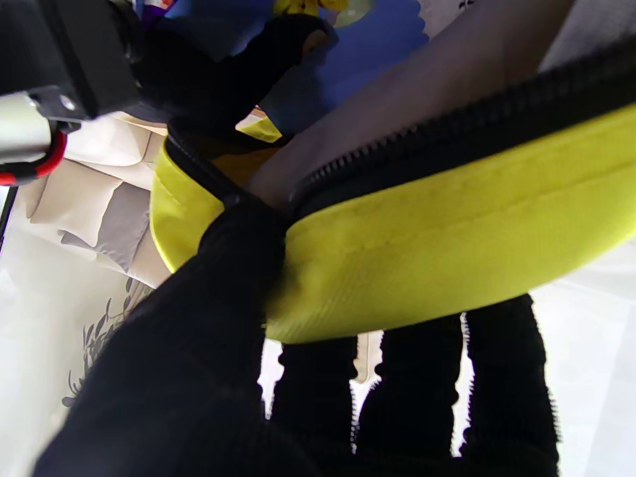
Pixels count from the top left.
Which is farther out, the point at (91, 61) or the point at (150, 283)?
Answer:
Looking at the point at (91, 61) and the point at (150, 283), the one further back is the point at (150, 283).
Which is farther out, the point at (63, 190) or the point at (85, 351)?
Answer:
Looking at the point at (63, 190) and the point at (85, 351), the one further back is the point at (63, 190).
Which is farther out, the point at (112, 235) or the point at (26, 86)?
Answer:
Looking at the point at (112, 235) and the point at (26, 86), the one further back is the point at (112, 235).
What is the distance between the camera and the point at (81, 177)? Roughly is fine.
Answer:
Measured from the camera, the point at (81, 177) is 94 cm away.
